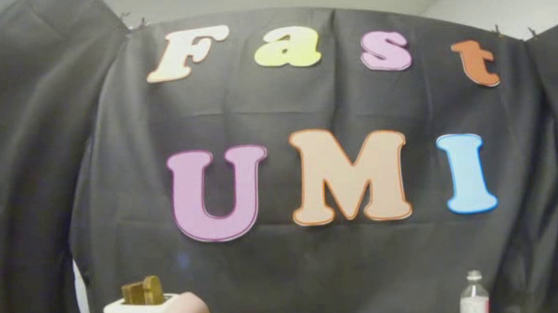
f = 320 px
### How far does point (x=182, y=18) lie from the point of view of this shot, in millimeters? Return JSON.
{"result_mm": 1208}

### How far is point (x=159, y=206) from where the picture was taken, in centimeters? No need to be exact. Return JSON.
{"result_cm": 92}

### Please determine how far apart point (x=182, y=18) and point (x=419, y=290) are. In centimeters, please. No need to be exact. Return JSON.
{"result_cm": 150}

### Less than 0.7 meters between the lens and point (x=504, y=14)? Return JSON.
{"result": false}

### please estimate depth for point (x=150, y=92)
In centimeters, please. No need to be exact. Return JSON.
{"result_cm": 106}

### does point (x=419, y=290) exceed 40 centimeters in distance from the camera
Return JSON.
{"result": true}

